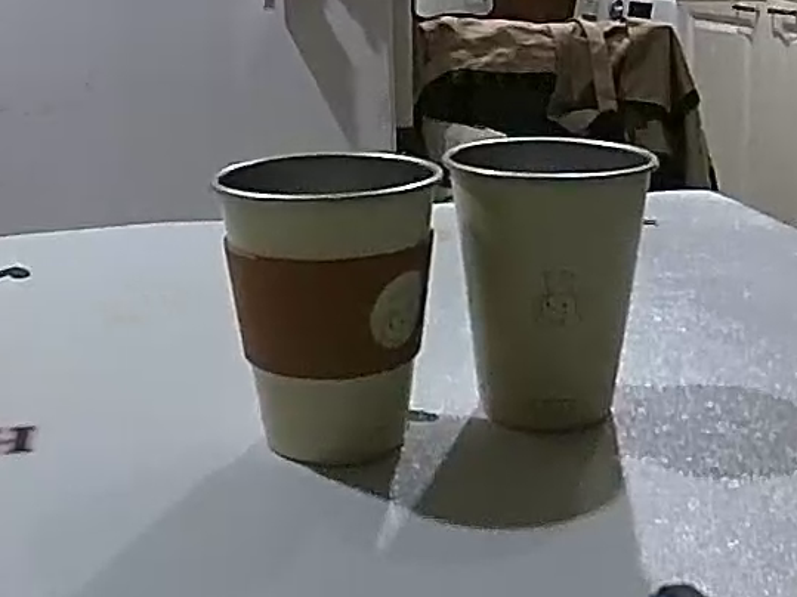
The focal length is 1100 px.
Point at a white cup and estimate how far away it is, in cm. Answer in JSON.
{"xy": [552, 213], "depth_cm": 37.7}
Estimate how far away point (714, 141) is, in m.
2.51
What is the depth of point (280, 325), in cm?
37.7
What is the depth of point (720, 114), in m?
2.46
